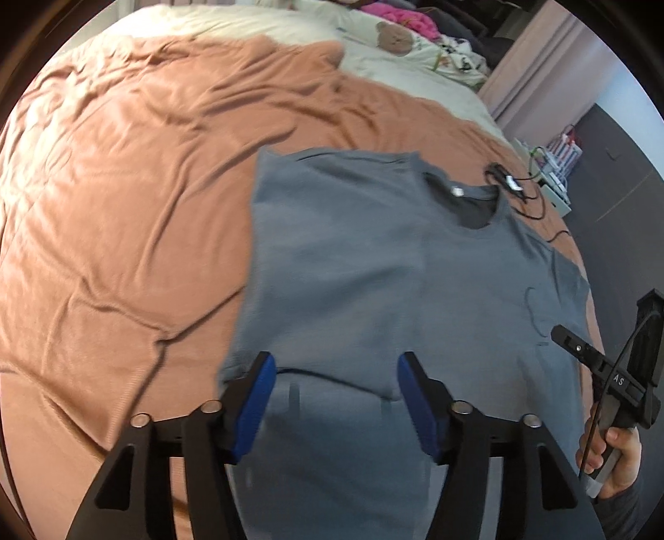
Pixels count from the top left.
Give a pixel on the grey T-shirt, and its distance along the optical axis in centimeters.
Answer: (374, 271), 21.9 cm
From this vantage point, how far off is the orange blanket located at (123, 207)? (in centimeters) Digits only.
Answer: 18.6
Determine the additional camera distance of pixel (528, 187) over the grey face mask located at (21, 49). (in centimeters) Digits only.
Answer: grey face mask not found
